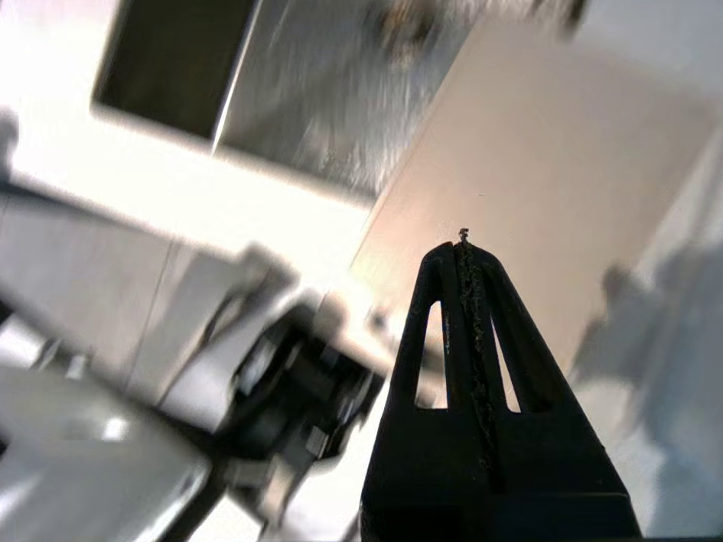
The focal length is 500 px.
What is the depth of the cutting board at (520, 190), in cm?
47.8
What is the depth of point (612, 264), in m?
0.46
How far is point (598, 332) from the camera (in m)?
0.46
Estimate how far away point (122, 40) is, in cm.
59.1
